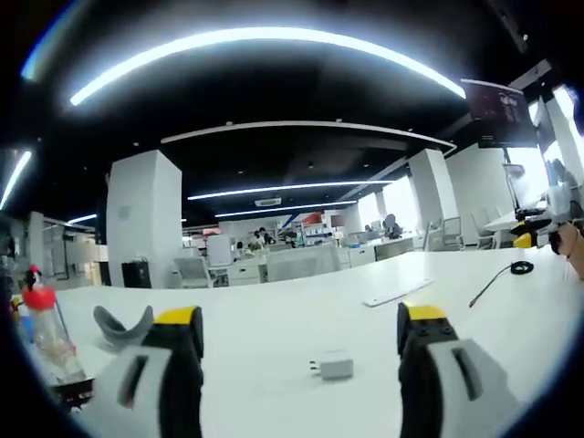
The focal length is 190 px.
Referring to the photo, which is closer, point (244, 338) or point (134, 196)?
point (244, 338)

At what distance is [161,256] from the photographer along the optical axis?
2.27m

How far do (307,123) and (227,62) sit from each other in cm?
153.5

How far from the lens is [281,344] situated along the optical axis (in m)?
0.33

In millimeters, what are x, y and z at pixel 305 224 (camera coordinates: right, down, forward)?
(235, 160, 5511)

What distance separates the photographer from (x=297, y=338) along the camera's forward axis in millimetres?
355

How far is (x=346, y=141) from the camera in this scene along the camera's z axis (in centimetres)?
368.9

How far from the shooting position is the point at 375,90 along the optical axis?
2.27 meters

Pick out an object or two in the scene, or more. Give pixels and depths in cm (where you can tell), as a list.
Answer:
- white desk (273, 328): 41.5 cm
- bottle (45, 333)
- white charger (334, 367): 20.5 cm

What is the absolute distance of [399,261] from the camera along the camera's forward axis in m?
1.01

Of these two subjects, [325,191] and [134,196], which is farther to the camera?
[325,191]

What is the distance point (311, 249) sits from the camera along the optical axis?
1244mm

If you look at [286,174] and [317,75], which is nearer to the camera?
[317,75]

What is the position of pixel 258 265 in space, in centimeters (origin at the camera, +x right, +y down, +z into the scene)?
(-47.8, 59.4, 232.5)

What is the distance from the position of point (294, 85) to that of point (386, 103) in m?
1.60

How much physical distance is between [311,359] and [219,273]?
244.4cm

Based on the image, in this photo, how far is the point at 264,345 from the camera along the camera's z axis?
0.33m

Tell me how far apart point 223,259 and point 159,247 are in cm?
103.2
